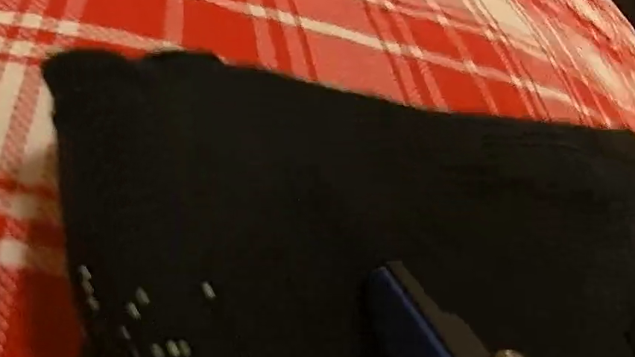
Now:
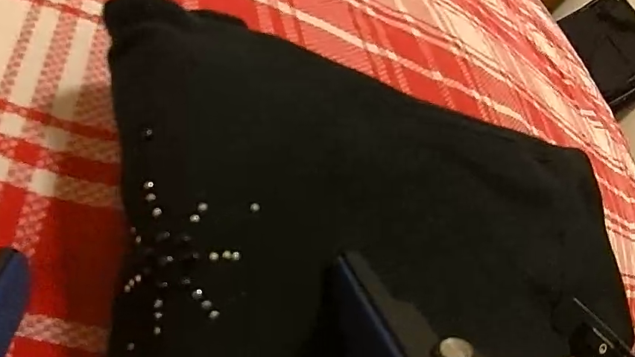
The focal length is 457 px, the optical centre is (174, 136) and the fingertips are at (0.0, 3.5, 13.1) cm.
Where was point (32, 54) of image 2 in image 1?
out of view
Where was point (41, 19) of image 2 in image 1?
[5, 76]
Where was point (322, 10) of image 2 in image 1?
[332, 13]
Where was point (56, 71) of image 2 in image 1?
[21, 132]
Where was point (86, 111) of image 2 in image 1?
[53, 173]
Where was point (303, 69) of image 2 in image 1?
[276, 109]
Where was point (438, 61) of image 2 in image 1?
[470, 49]
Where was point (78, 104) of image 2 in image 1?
[45, 167]
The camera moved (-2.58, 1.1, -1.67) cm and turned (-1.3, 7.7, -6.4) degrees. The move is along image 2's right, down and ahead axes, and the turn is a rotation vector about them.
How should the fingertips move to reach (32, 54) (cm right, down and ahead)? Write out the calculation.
Same point in image 1: out of view, so can't triangulate
Estimated depth ≈ 14.5 cm
Right of the camera ≈ -4.7 cm
Down from the camera ≈ -2.7 cm
Offset = (right, down, depth) - fingertips = (-4.7, -2.7, 14.5) - (0.0, 3.5, 13.1) = (-4.7, -6.2, 1.4) cm
If I closed now, would that point be between the fingertips? no
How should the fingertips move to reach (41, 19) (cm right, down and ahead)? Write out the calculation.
Same point in image 1: (5, 76)
Lens distortion: small
With the camera's turn undone = (5, 76) rotated by (1.3, -7.7, 6.4) degrees = (-61, 38)
Parallax in x = -61 - 41 = -102 px
Pixels from centre = -61 - 174 = -235 px
Depth = (focal length · move right - pixels from centre · move ahead) / parallax = (457 · (-2.58) - (-235) · (-1.67)) / (-102) = (-1179.06 - 392.45) / (-102) = -1571.51 / (-102) = 15.4 cm
Right of the camera ≈ -4.7 cm
Down from the camera ≈ -4.2 cm
Offset = (right, down, depth) - fingertips = (-4.7, -4.2, 15.4) - (0.0, 3.5, 13.1) = (-4.7, -7.7, 2.3) cm
If I closed now, would that point be between the fingertips? no
